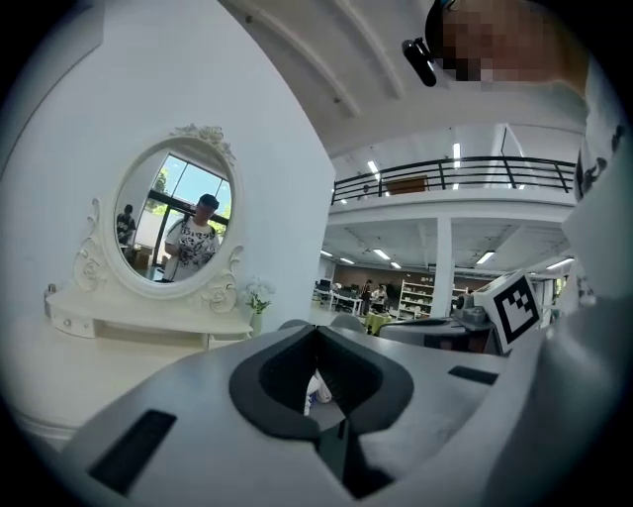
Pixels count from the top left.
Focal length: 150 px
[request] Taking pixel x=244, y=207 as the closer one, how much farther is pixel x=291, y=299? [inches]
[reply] 11.7
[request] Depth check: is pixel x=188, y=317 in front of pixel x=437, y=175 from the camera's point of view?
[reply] yes
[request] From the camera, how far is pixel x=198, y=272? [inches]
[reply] 19.4
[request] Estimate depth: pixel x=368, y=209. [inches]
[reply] 115.7
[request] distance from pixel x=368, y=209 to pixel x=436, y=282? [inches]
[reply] 73.6
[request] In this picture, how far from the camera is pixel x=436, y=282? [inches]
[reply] 72.1
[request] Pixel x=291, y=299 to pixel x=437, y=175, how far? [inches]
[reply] 136.1
